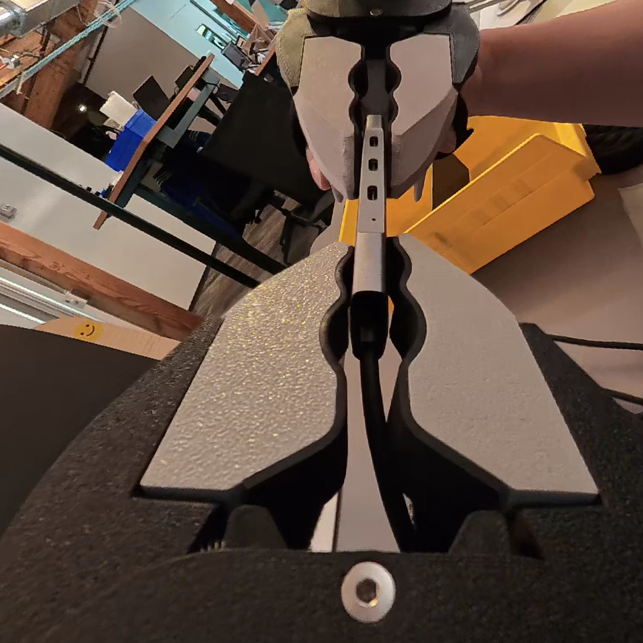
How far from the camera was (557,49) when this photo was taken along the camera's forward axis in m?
0.26

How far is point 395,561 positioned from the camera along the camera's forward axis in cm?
5.4

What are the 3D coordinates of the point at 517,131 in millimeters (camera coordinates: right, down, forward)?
(249, -242, 525)

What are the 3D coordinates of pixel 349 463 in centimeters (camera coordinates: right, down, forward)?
(3.6, 15.5, 52.4)

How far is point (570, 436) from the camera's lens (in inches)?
2.74

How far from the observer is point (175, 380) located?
8.5 centimetres

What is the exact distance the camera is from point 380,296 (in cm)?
9.9

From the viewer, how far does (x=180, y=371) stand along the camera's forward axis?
0.09m

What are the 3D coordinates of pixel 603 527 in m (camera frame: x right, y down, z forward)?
(0.037, 0.027, 0.059)

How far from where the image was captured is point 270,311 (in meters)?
0.10

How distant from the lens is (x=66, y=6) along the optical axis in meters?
4.58

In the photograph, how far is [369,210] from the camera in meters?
0.12
